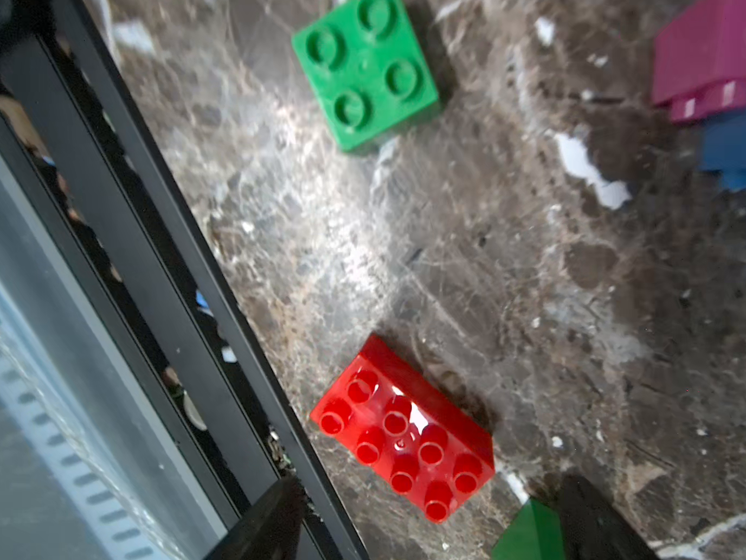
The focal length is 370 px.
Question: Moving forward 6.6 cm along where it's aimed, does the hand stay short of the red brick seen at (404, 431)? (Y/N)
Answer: N.

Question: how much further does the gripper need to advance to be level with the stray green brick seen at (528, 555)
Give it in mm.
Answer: Approx. 17 mm.

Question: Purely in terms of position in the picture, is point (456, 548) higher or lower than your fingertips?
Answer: Lower.

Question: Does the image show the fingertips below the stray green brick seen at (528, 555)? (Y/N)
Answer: N.

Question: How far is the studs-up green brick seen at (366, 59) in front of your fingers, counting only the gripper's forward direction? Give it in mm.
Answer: Approx. 55 mm.

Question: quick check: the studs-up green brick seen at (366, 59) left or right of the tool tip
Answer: Left.

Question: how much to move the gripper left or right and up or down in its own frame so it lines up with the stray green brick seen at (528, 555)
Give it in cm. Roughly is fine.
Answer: Right: 4 cm, then down: 5 cm.

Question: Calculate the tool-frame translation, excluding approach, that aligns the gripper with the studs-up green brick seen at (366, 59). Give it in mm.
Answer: Left: 17 mm, then up: 95 mm.

